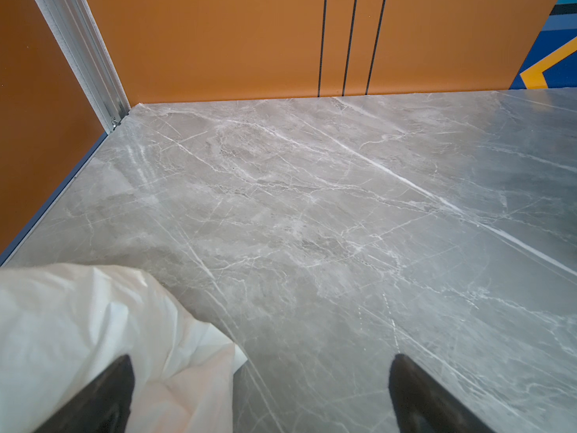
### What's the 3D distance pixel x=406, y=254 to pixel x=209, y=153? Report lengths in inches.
9.0

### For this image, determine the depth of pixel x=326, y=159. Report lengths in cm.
29.5

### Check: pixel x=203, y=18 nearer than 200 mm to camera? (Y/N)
N

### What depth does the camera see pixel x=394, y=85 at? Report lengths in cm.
42.0

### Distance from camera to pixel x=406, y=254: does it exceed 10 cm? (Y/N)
Y

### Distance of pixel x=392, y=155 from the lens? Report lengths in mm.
297

